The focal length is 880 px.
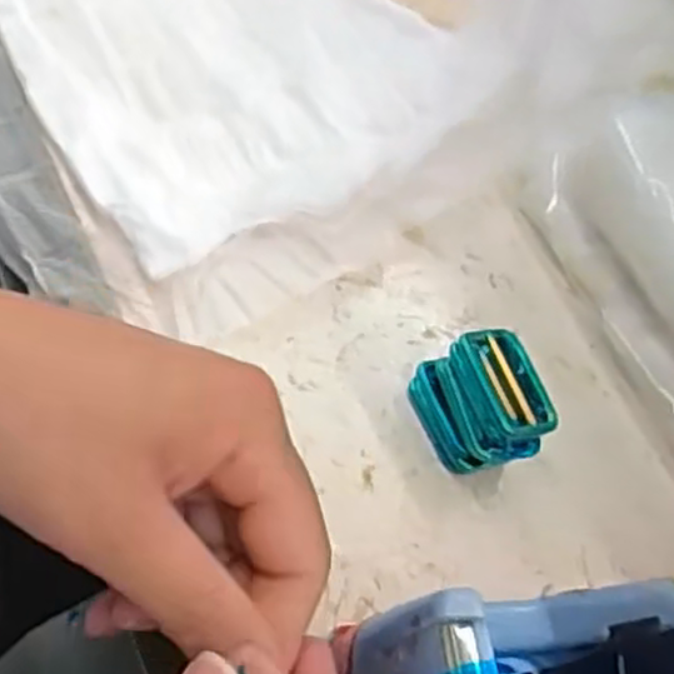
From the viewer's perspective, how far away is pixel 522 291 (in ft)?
1.386

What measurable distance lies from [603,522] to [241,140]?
0.740ft

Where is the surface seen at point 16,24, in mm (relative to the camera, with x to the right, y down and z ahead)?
(-165, -163, 424)

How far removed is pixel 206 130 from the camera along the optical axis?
0.418 meters

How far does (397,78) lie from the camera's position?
1.513ft

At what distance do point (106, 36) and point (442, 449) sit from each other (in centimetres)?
27.0

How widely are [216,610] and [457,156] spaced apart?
0.262m

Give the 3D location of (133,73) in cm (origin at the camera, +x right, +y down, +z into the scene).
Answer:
(-10.5, -13.7, 43.5)

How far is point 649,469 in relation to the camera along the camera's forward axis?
394mm

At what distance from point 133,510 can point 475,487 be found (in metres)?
0.183

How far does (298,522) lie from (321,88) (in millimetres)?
275

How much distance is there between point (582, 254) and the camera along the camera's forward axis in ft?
1.386

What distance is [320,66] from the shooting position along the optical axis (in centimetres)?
46.6

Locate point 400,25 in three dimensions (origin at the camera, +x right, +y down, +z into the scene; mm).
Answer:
(33, -173, 491)

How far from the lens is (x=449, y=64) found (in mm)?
464

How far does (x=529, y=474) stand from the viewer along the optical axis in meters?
0.383

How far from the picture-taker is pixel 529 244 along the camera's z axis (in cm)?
44.1

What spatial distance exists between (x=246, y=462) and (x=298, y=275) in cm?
15.6

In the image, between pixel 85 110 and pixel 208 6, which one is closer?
pixel 85 110
